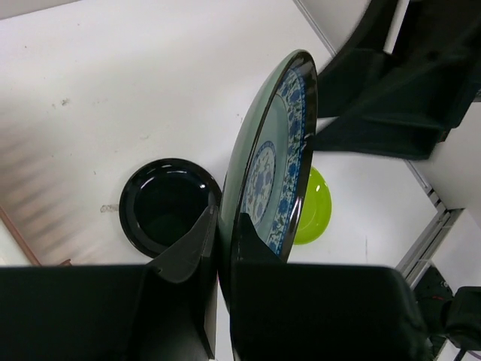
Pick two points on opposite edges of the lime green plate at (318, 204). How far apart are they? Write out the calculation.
Physical span: about 11.8 cm
Edge pixels: (309, 242), (323, 179)
Apparent span = sqrt((323 - 309)^2 + (242 - 179)^2) = 65 px
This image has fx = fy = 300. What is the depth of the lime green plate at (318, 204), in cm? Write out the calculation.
Distance = focal length * physical span / apparent span = 300 * 11.8 / 65 = 54.5 cm
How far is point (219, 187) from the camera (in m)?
0.475
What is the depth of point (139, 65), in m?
0.477
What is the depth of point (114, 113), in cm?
44.2
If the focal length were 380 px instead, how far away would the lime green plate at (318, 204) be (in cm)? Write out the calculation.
Distance = focal length * physical span / apparent span = 380 * 11.8 / 65 = 69.0 cm
